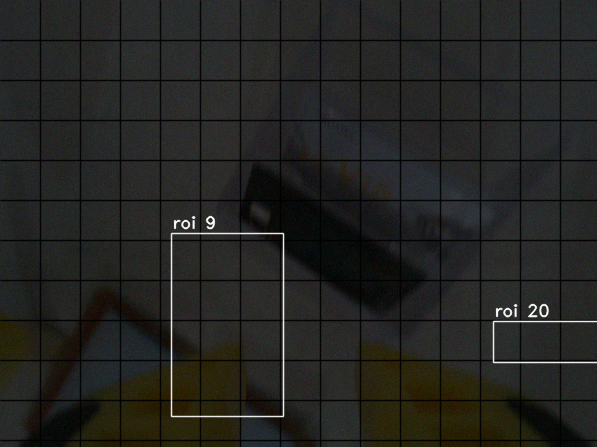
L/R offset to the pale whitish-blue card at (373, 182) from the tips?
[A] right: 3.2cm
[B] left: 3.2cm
[A] right: 3.2cm
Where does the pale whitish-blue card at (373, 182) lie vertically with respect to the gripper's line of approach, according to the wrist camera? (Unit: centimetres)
up: 2.0cm
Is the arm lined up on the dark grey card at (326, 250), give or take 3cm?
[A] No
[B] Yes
[B] Yes
